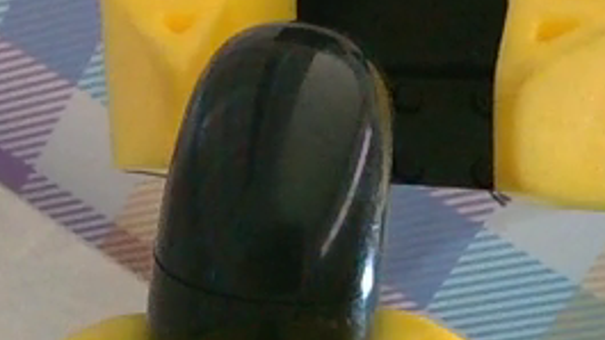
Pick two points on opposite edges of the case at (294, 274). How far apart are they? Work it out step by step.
Physical span ≈ 1.9 cm
Endpoints: (153, 259), (375, 284)
Apparent span = √((375 − 153)² + (284 − 259)²) = 223 px
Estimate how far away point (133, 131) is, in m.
0.135
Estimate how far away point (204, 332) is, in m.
0.071
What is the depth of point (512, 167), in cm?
10.6
